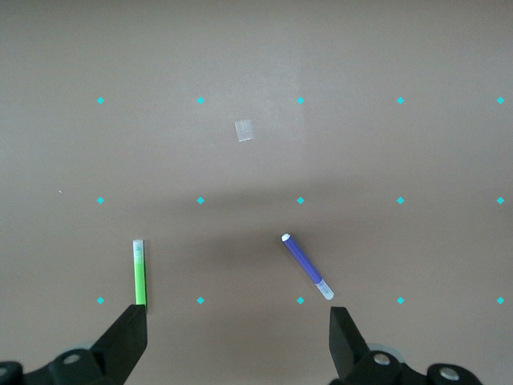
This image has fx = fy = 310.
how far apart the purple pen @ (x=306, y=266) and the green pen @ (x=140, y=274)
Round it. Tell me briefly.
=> Estimated: 11 inches.
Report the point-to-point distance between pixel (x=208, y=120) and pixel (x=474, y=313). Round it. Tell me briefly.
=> The distance is about 22 inches.
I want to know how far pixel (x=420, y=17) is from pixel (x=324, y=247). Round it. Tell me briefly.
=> Around 15 inches.
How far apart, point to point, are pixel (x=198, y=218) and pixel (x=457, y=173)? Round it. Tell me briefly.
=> Around 17 inches, point to point.
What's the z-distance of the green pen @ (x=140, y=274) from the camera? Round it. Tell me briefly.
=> About 20 inches.
